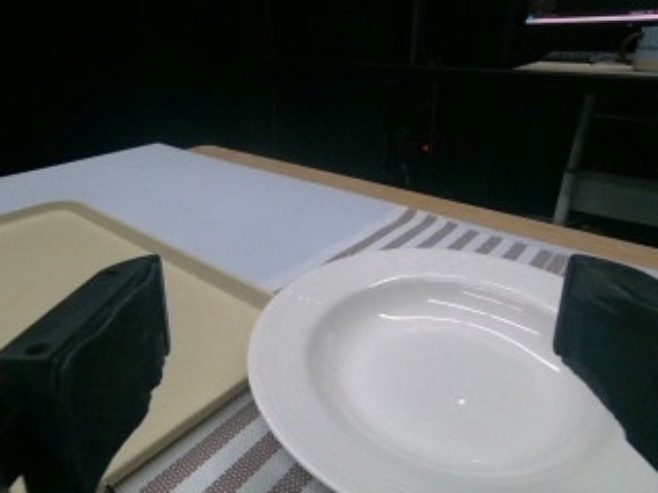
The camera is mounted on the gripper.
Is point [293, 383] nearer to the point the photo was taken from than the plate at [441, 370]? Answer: Yes.
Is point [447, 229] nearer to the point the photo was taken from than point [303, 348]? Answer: No.
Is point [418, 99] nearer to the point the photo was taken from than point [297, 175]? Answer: No.
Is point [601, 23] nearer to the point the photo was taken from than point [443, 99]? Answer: Yes.
